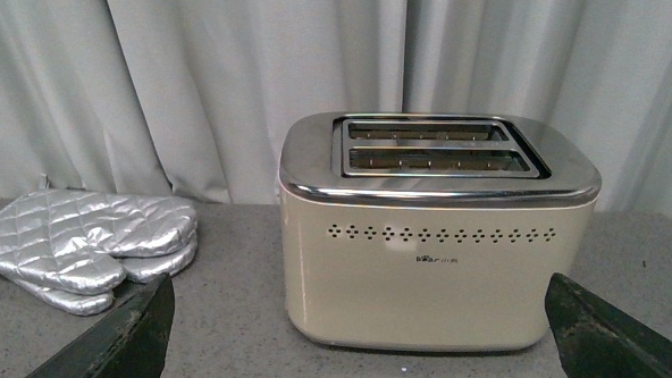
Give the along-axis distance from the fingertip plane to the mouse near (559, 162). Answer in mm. I can't spot any mouse.
